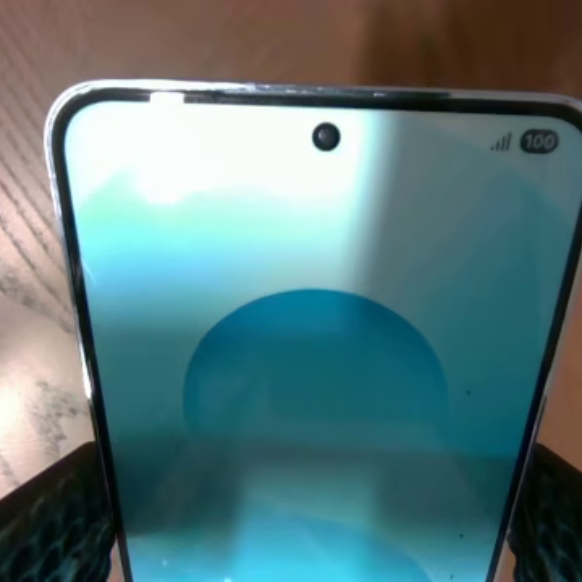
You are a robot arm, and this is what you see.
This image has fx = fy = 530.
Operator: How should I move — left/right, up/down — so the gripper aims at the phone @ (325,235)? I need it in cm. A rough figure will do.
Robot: 0 to the right and 5 up
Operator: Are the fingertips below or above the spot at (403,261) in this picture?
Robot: below
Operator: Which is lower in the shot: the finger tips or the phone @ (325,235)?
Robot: the finger tips
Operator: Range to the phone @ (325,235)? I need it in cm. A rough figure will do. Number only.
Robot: 7
